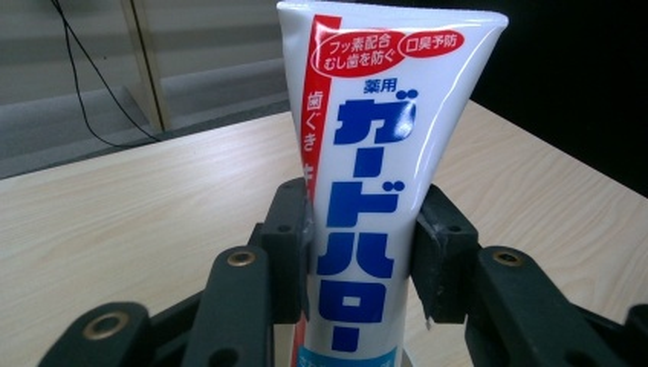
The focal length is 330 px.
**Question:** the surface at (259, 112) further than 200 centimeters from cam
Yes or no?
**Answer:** No.

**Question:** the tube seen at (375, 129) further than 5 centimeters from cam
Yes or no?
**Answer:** Yes.

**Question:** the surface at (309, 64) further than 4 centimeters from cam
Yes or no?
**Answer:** Yes.

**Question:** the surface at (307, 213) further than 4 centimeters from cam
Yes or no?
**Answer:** Yes.

